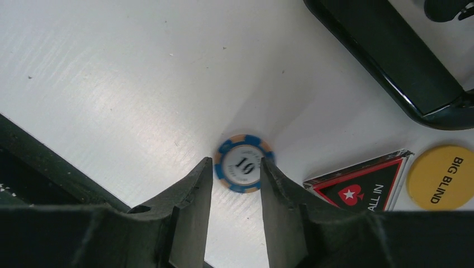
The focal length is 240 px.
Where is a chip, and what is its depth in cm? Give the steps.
Position in the image: (242, 150)
Edge pixels: (228, 187), (256, 136)
Apparent size = √((256 − 228)² + (187 − 136)²) = 58 px
Physical size ≈ 3.9 cm
Depth = focal length × physical size ÷ apparent size = 240 × 3.9 ÷ 58 = 16.1 cm
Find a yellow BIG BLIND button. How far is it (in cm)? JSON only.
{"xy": [440, 178], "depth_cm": 15.8}
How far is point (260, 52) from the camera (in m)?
0.141
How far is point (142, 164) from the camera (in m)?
0.158
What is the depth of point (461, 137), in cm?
15.4
